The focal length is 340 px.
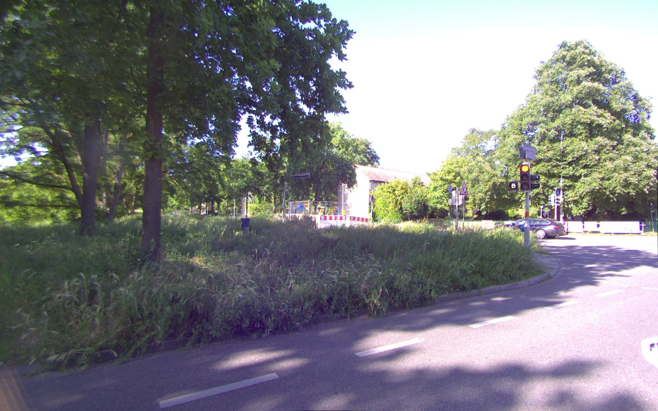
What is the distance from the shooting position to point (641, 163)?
24.3 meters

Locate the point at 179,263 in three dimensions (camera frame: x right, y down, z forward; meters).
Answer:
(-2.70, 0.94, 5.98)

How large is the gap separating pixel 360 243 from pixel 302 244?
146 centimetres

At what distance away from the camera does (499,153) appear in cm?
3285

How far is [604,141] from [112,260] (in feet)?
110

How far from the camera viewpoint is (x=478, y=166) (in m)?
32.7

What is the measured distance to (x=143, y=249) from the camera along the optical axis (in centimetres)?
541

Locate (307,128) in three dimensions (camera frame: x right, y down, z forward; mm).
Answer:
(-435, -1353, 6018)

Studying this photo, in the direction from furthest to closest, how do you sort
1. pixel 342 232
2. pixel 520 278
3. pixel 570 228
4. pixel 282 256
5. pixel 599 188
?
pixel 599 188, pixel 570 228, pixel 342 232, pixel 520 278, pixel 282 256

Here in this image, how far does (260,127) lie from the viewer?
22.8 feet

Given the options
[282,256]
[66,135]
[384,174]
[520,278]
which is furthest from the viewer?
[384,174]

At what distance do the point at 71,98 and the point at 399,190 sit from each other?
43.5 metres

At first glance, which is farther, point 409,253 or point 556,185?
point 556,185

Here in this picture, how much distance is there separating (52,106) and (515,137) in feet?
104

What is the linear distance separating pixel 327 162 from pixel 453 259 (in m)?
28.3

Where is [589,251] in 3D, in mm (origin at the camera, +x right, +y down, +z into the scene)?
(10502, 1689, 13753)

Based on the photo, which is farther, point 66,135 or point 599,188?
point 599,188

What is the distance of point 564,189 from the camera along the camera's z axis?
2860cm

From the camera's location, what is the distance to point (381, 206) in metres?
47.7

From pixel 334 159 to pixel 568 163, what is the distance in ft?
65.8

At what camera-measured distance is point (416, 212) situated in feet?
153

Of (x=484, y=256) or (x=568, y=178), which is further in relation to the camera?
(x=568, y=178)

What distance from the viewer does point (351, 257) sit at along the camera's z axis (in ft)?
24.3
